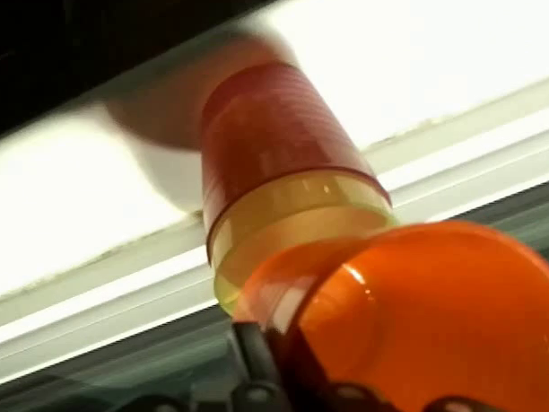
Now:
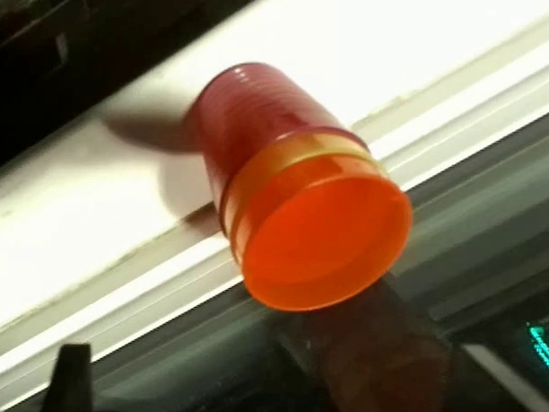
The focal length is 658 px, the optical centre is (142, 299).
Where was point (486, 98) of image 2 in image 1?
[528, 135]
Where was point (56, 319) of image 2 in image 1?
[28, 311]
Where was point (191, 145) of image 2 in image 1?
[194, 146]
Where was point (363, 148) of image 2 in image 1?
[381, 195]
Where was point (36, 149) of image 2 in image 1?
[22, 130]
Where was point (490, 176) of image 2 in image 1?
[516, 222]
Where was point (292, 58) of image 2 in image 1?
[319, 66]
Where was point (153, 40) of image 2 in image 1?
[169, 18]
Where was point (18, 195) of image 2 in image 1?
out of view
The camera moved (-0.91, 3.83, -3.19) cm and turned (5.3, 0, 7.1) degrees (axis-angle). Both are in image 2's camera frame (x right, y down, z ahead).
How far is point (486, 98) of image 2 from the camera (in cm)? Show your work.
In image 1: (528, 135)
Lens distortion: small
Corrected for the turn = (528, 135) rotated by (-5.3, 0, -7.1) degrees = (501, 153)
Parallax in y = 153 - 98 = 55 px
Pixels from centre = 153 - 299 = -146 px
Depth = (focal length × move down - pixels from centre × move ahead) / parallax = (658 × 3.83 - (-146) × (-3.19)) / 55 = (2520.14 - 465.74) / 55 = 2054.4 / 55 = 37.4 cm
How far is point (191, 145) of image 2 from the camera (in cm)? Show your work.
In image 1: (194, 146)
Lens distortion: small
Corrected for the turn = (194, 146) rotated by (-5.3, 0, -7.1) degrees = (178, 204)
Parallax in y = 204 - 145 = 59 px
Pixels from centre = 204 - 299 = -95 px
Depth = (focal length × move down - pixels from centre × move ahead) / parallax = (658 × 3.83 - (-95) × (-3.19)) / 59 = (2520.14 - 303.05) / 59 = 2217.09 / 59 = 37.6 cm
